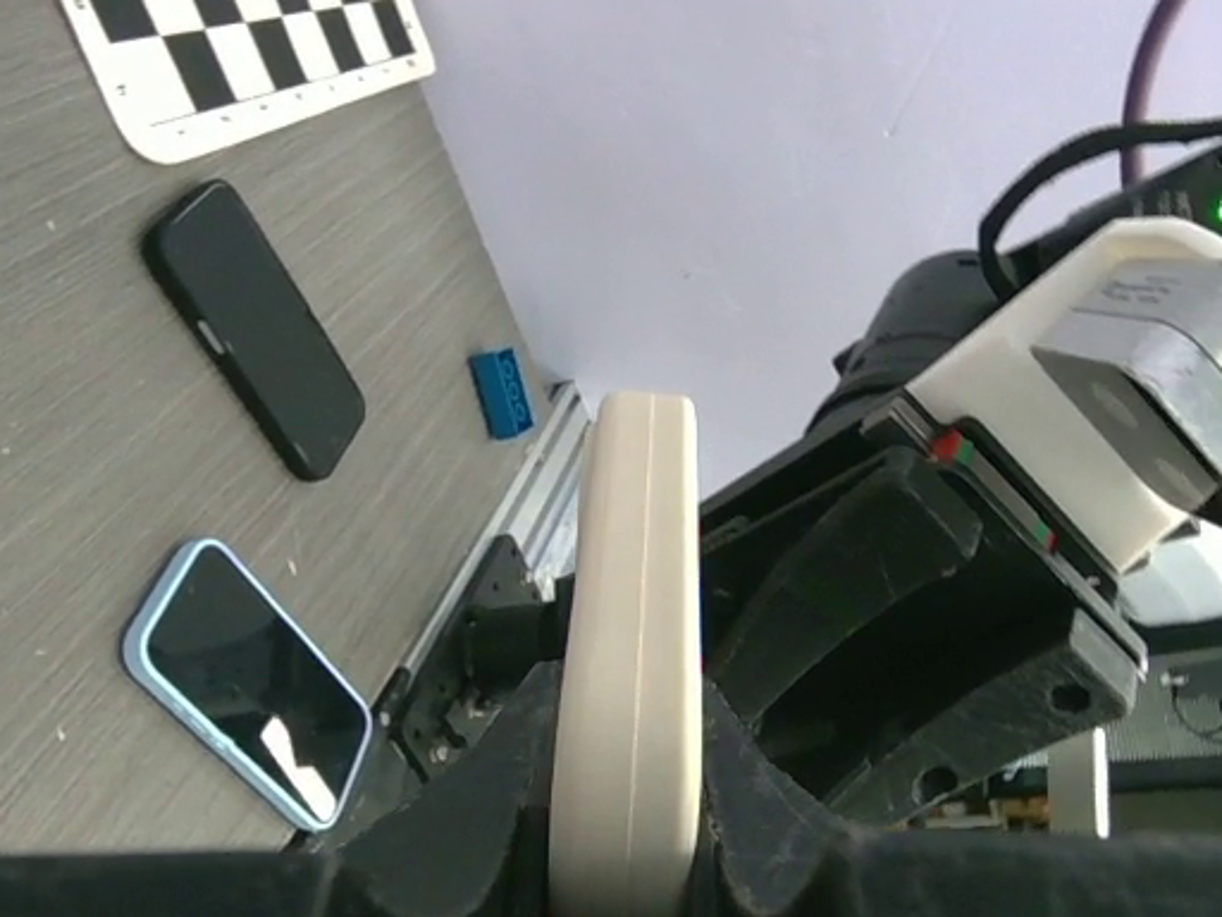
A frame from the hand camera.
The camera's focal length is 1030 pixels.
The true length of the phone at x=213, y=263, not its pixel size, is 0.151 m.
The phone at x=213, y=263 sits 0.501 m from the camera.
